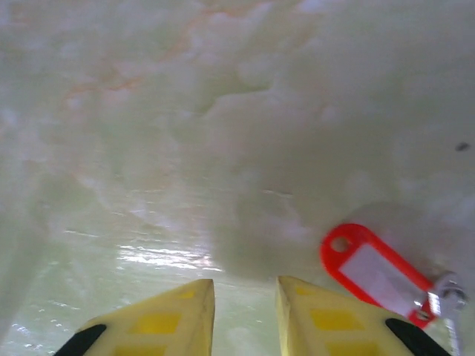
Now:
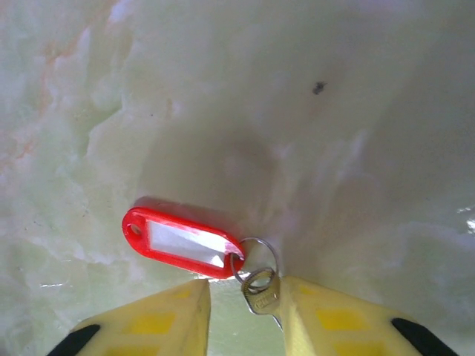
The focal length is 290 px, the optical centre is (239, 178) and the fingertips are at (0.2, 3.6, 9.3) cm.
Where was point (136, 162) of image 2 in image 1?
[259, 145]
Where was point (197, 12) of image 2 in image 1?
[391, 41]
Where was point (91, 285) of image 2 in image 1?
[137, 246]
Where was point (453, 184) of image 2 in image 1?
out of view
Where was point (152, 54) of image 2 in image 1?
[327, 57]
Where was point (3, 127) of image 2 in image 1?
[107, 51]
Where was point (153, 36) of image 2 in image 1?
[336, 42]
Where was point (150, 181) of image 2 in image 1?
[264, 167]
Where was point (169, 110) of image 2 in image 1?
[320, 112]
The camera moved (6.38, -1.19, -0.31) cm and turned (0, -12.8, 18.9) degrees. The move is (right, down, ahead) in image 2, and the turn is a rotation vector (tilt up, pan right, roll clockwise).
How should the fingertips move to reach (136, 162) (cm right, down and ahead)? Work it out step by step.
Match in image 1: (259, 145)
Lens distortion: small
Without the rotation = (259, 145) rotated by (0, 12.8, -18.9) degrees = (313, 128)
Parallax in x = 313 − 136 = 177 px
Pixels from centre = 313 − 239 = 74 px
Depth = (focal length × move right − pixels from centre × move ahead) / parallax = (290 × 6.38 − 74 × (-0.31)) / 177 = (1850.2 − (-22.94)) / 177 = 1873.14 / 177 = 10.6 cm
Right of the camera = (x − centre x) × depth / focal length = (136 − 239) × 10.6 / 290 = -3.8 cm
Down from the camera = (y − centre y) × depth / focal length = (162 − 178) × 10.6 / 290 = -0.6 cm
Offset = (right, down, depth) − fingertips = (-3.8, -0.6, 10.6) − (0.2, 3.6, 9.3) = (-4.0, -4.2, 1.3) cm
If I closed now, would that point be between the fingertips? no
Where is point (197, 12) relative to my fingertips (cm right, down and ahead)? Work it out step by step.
Match in image 1: (391, 41)
Lens distortion: small
Without the rotation = (391, 41) rotated by (0, 12.8, -18.9) degrees = (420, -37)
Parallax in x = 420 − 197 = 223 px
Pixels from centre = 420 − 239 = 181 px
Depth = (focal length × move right − pixels from centre × move ahead) / parallax = (290 × 6.38 − 181 × (-0.31)) / 223 = (1850.2 − (-56.11)) / 223 = 1906.31 / 223 = 8.5 cm
Right of the camera = (x − centre x) × depth / focal length = (197 − 239) × 8.5 / 290 = -1.2 cm
Down from the camera = (y − centre y) × depth / focal length = (12 − 178) × 8.5 / 290 = -4.9 cm
Offset = (right, down, depth) − fingertips = (-1.2, -4.9, 8.5) − (0.2, 3.6, 9.3) = (-1.4, -8.5, -0.8) cm
If I closed now, would that point be between the fingertips? no
